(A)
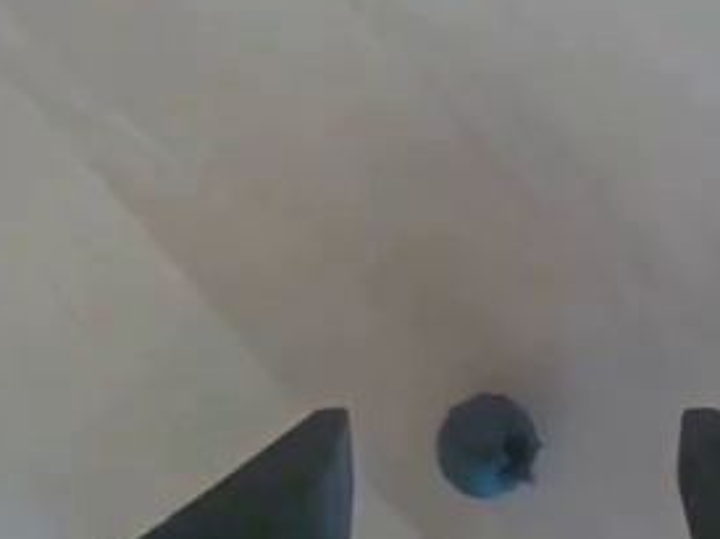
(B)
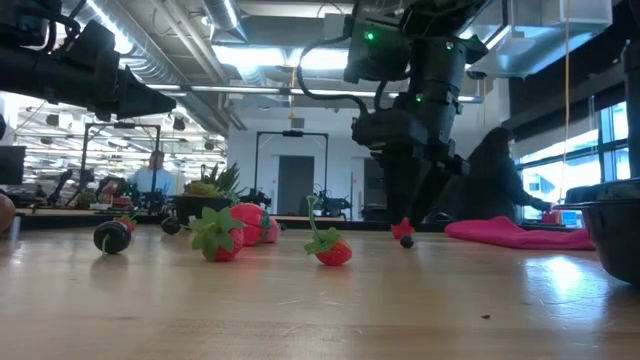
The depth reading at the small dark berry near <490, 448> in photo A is 126 mm.
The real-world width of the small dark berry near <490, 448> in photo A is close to 15 mm.
